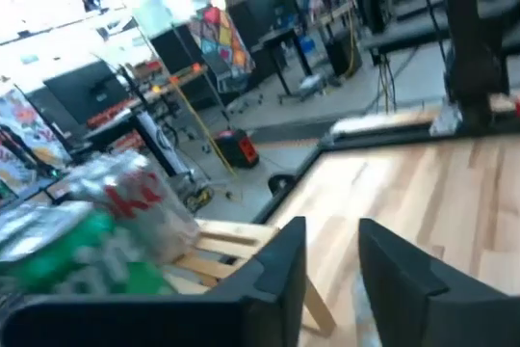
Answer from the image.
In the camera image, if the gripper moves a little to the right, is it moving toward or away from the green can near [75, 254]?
away from
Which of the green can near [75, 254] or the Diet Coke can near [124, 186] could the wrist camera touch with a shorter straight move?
the green can
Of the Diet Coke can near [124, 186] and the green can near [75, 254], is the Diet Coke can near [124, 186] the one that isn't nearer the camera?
yes
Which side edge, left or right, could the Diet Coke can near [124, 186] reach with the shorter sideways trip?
left
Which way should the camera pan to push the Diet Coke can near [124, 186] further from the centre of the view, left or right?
right
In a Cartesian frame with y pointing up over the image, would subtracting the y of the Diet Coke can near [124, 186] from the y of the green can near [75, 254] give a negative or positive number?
negative
